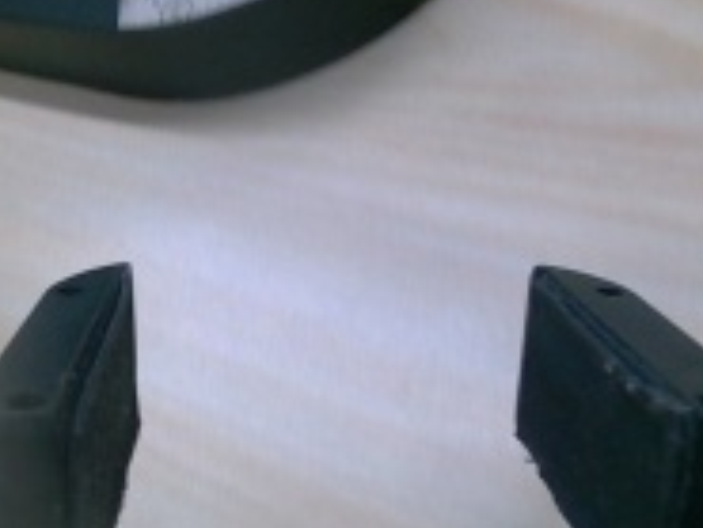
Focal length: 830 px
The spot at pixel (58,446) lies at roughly 0.068 m from the camera.
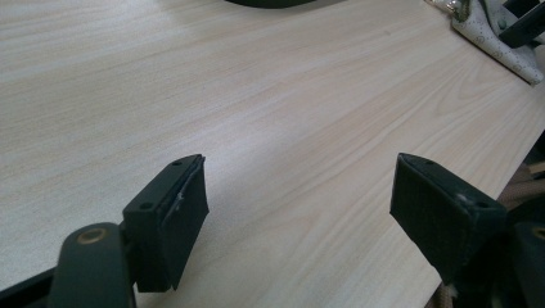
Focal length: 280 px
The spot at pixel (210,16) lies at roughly 0.178 m from the camera.
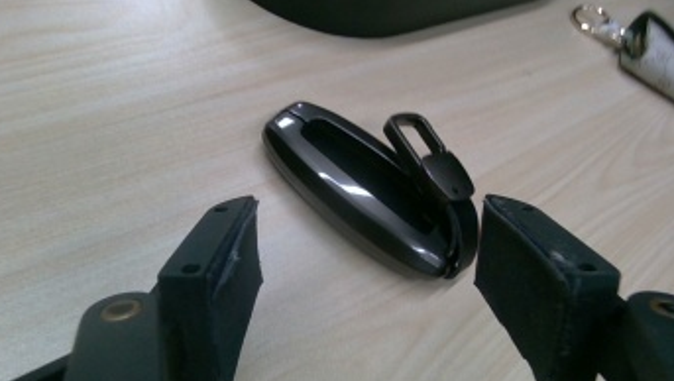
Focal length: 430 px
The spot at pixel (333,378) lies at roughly 0.135 m from the camera.
